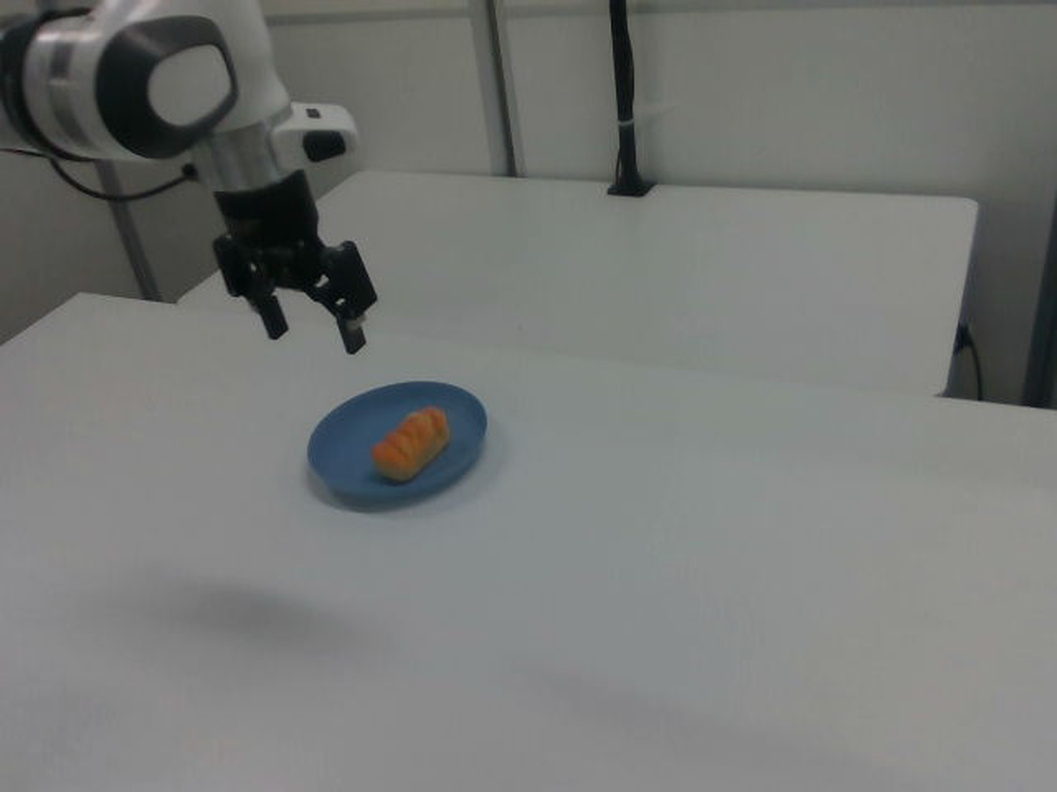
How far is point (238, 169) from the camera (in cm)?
76.8
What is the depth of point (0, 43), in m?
0.692
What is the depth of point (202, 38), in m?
0.684
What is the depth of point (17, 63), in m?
0.679
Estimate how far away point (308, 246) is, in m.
0.829
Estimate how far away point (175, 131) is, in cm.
67.7
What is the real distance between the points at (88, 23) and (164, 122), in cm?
8.3
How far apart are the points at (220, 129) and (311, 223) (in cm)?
10.9
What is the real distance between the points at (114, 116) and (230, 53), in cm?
10.8
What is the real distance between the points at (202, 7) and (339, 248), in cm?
20.8
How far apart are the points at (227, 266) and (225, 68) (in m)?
0.225
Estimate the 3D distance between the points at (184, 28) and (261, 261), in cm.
22.0
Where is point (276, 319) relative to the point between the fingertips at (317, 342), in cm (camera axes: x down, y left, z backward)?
-2.2, 4.1, -1.2
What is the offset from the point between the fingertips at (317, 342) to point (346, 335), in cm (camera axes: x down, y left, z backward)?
-0.3, -3.3, 4.3
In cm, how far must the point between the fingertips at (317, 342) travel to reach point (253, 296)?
7.0
